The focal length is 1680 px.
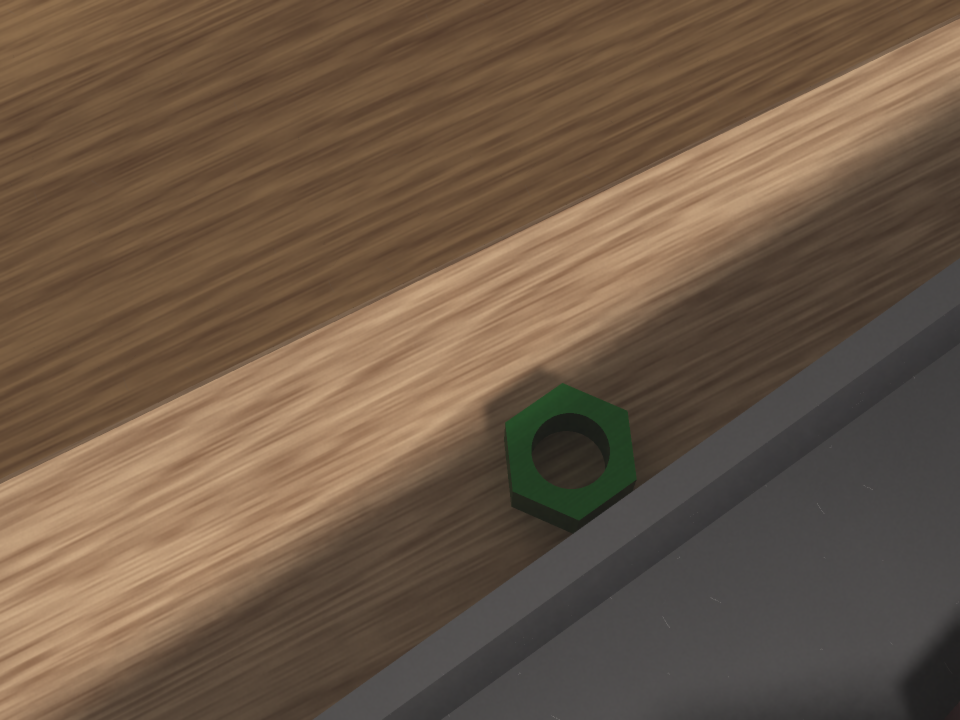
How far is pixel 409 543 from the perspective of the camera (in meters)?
0.444

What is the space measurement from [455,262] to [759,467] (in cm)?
11.1

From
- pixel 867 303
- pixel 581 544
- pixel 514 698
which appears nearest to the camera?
pixel 581 544

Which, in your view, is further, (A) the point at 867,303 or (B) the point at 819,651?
(A) the point at 867,303

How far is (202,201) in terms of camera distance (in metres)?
1.331

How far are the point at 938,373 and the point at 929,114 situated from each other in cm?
8.0

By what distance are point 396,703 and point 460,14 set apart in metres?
1.089

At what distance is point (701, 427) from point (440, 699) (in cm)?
11.2

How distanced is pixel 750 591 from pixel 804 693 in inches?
1.14

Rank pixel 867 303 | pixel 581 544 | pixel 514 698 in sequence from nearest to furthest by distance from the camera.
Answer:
pixel 581 544 < pixel 514 698 < pixel 867 303

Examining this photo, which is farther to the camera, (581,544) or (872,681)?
(872,681)

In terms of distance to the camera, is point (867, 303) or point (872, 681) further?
point (867, 303)

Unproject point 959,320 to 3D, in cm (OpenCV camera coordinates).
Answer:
(11.8, -1.0, 41.4)

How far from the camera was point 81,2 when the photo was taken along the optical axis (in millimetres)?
1387

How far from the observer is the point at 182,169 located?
134.0cm

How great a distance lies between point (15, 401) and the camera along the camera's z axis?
1.278m

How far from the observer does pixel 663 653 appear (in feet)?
1.418

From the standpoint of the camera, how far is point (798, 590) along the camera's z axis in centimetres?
43.7

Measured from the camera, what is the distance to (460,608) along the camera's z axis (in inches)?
17.26

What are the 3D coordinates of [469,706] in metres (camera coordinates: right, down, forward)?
(-0.003, 0.088, 0.428)

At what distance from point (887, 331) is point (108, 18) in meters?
1.110

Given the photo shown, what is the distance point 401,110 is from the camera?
135.7cm

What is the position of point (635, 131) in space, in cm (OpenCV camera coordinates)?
(12.5, -18.4, 135.2)
